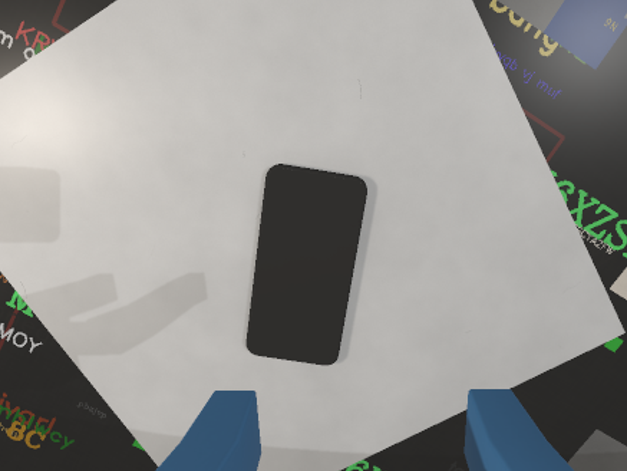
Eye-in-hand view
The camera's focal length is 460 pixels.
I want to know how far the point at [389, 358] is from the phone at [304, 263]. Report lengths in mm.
approx. 99 mm
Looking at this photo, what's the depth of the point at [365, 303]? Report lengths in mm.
approx. 335 mm
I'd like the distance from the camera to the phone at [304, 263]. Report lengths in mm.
approx. 321 mm
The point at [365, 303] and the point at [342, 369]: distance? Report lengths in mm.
approx. 57 mm
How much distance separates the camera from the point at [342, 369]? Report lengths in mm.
approx. 350 mm
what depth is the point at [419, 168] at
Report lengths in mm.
approx. 306 mm
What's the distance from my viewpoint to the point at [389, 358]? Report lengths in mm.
approx. 345 mm
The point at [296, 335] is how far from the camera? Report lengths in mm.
approx. 336 mm
